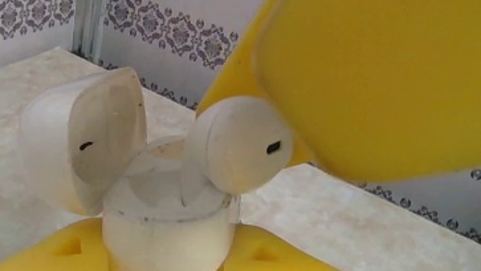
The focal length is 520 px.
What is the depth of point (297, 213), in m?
0.579
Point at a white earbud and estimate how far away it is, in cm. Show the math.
Position in the image: (240, 141)
Endpoints: (225, 100), (241, 192)
Apparent size = √((241 − 225)² + (192 − 100)²) = 93 px
True size ≈ 1.5 cm
Distance from the camera = focal length × true size / apparent size = 520 × 1.5 / 93 = 8.4 cm
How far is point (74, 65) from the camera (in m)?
0.827
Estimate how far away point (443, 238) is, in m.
0.579
